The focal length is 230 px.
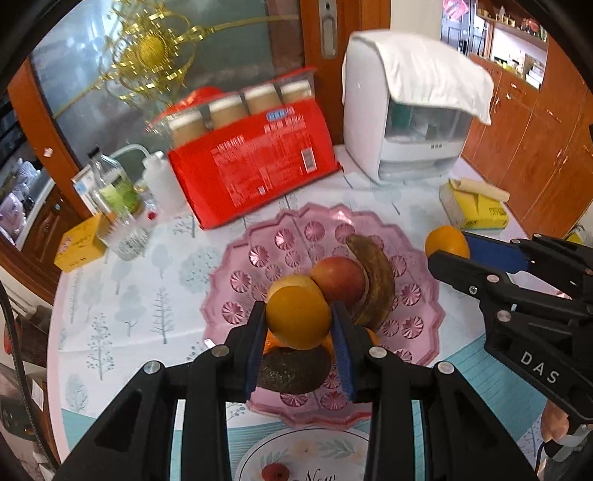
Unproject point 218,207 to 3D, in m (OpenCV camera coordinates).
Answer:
(-0.126, -0.055, 0.357)

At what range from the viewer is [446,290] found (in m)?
0.293

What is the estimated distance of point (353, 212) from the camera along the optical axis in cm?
30.9

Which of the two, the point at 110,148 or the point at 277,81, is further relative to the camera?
the point at 110,148

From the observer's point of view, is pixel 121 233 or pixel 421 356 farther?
pixel 121 233

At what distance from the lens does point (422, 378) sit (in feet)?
0.205

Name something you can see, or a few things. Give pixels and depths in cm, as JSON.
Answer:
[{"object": "browned banana", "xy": [375, 281], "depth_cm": 25.8}, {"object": "orange", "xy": [298, 317], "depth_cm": 10.2}, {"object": "apple", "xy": [339, 283], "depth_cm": 25.5}, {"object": "avocado", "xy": [293, 369], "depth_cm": 18.5}, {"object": "pink plate", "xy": [420, 296], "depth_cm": 24.1}]

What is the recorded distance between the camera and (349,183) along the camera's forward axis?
439 millimetres

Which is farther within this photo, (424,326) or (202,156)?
(202,156)

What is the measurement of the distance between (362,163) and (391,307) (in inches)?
11.44

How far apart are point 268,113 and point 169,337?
373 millimetres

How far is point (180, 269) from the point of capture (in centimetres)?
35.0

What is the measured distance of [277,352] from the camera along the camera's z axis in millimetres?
195

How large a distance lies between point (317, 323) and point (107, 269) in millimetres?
481

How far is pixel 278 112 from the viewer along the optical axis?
0.329 metres

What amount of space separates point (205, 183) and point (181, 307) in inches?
7.66

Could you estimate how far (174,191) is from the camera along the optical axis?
410mm

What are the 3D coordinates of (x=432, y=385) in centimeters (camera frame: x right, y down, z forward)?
(4.8, 5.1, 5.9)
